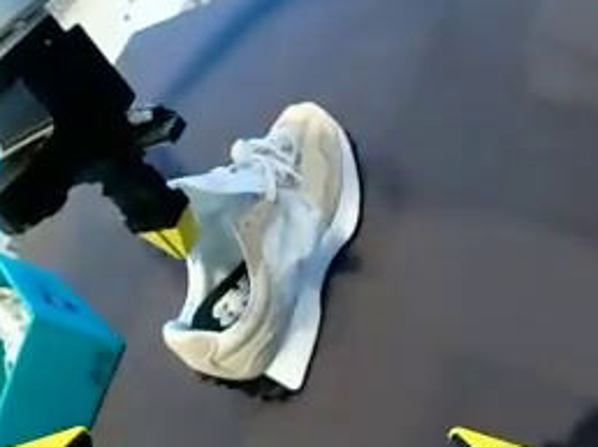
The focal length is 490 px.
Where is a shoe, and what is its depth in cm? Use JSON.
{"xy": [279, 211], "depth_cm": 39.9}
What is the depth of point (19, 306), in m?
0.697
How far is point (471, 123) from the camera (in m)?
0.405
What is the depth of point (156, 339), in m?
0.591
